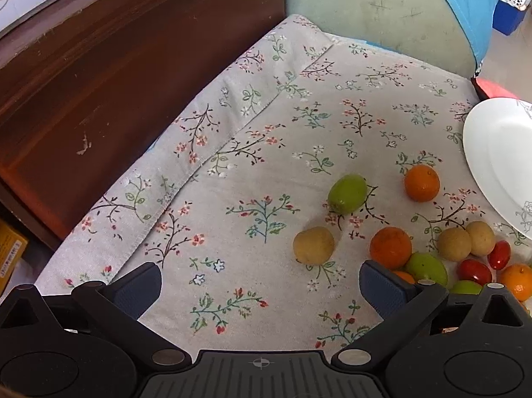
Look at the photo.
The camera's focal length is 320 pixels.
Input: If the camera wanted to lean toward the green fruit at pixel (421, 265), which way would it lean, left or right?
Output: right
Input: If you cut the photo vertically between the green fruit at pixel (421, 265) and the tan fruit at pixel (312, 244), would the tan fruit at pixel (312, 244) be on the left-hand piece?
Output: yes
